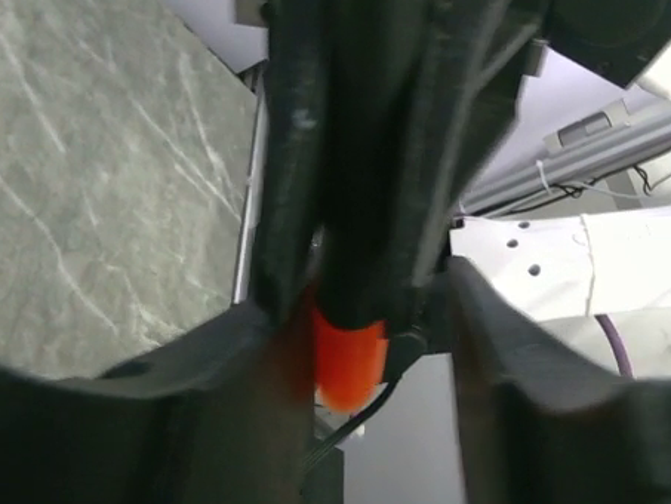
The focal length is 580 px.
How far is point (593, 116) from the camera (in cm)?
70.0
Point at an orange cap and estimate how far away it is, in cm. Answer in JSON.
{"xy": [350, 356], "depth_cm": 11.1}
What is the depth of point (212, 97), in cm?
47.2
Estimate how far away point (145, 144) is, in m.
0.381
